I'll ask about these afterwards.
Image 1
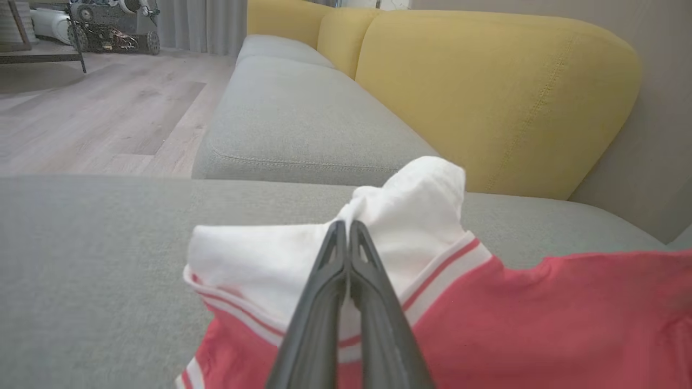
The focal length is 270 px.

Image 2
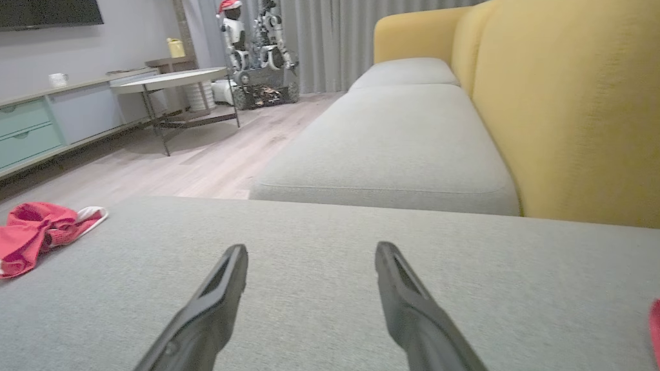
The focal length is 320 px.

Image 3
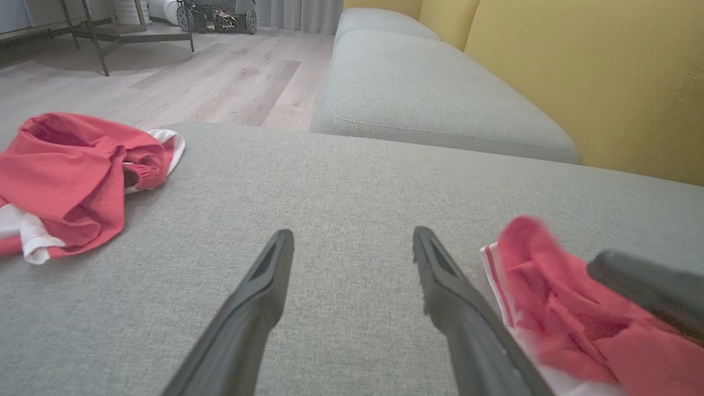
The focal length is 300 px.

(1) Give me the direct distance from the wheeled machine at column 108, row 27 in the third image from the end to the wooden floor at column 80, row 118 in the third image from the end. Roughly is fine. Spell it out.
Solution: One hundred seventy-seven centimetres.
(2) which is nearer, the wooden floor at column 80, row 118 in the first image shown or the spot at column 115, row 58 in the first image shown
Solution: The wooden floor at column 80, row 118 in the first image shown.
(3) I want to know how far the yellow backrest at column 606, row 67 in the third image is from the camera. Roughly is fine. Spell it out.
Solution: Sixty-three centimetres.
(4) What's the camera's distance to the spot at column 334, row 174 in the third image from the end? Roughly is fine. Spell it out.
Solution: Fifty-two centimetres.
